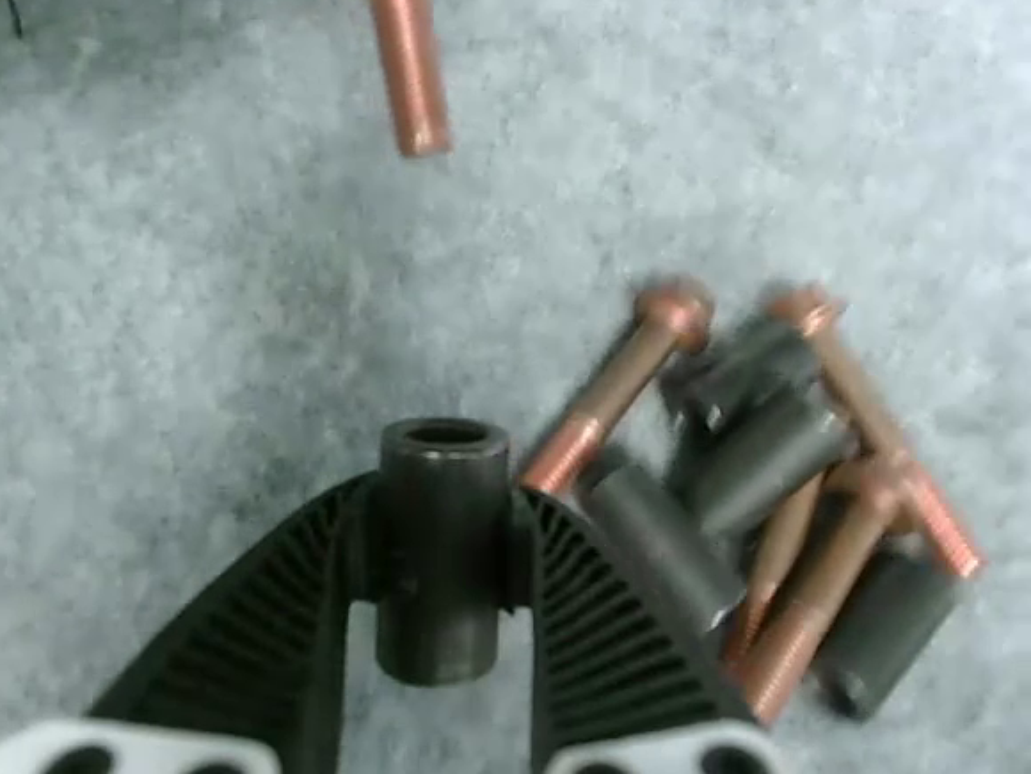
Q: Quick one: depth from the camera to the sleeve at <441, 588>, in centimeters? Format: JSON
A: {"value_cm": 11.3}
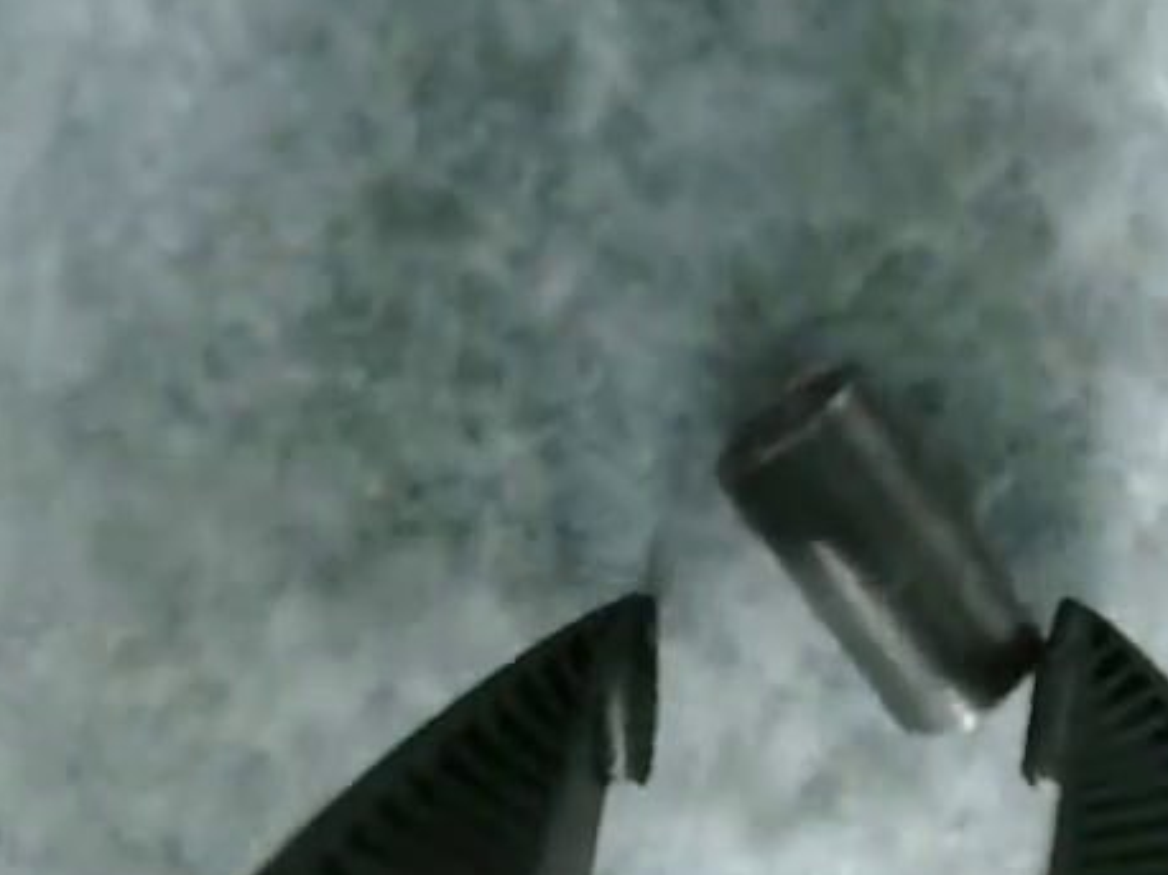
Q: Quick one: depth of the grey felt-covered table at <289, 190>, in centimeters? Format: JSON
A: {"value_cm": 11.8}
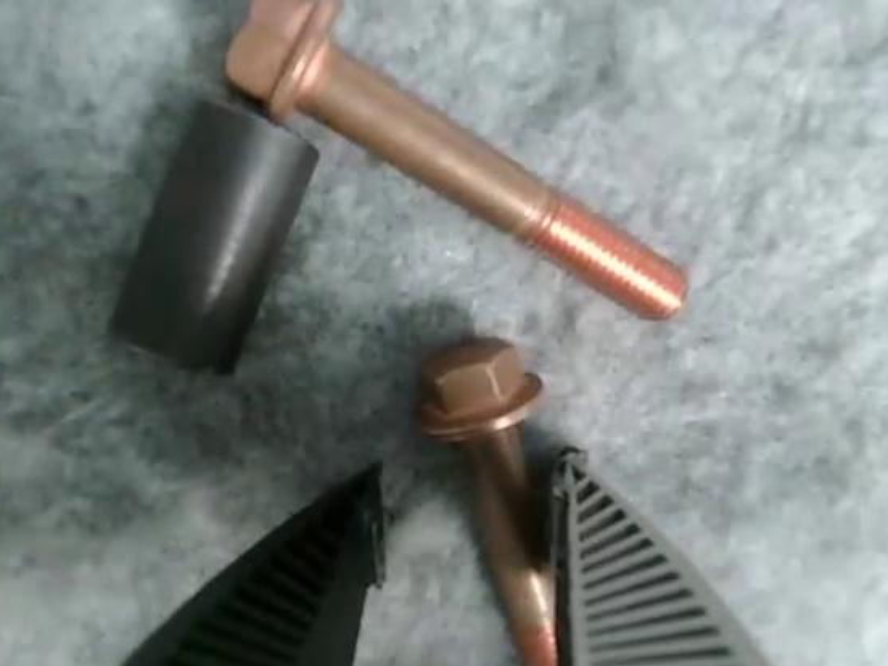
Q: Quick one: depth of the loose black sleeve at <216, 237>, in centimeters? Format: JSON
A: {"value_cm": 9.6}
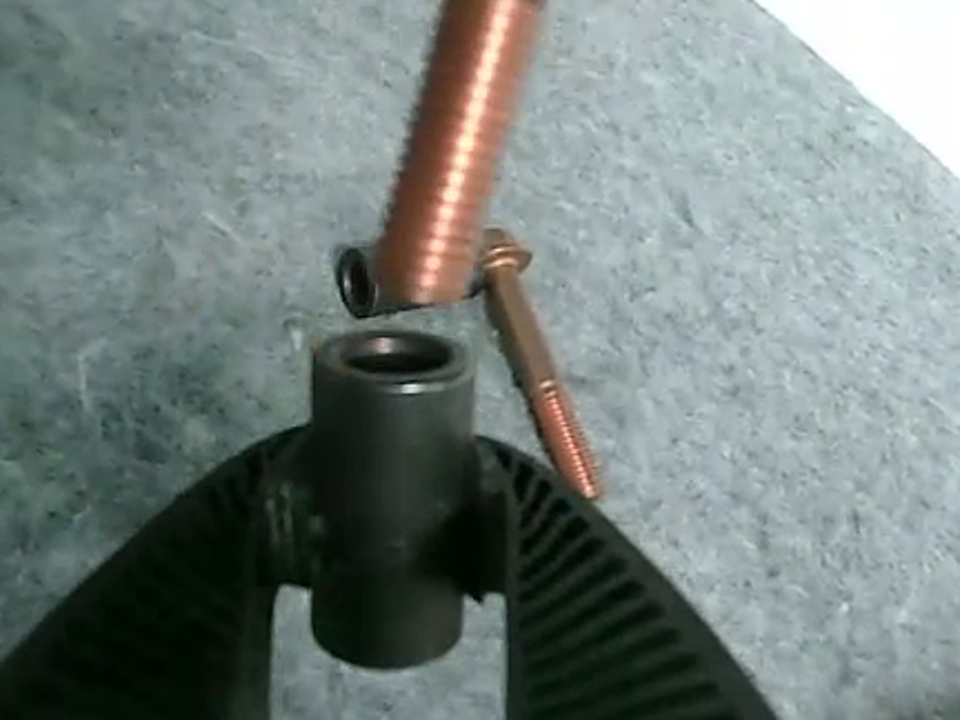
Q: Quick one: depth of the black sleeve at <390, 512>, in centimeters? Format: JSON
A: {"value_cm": 11.1}
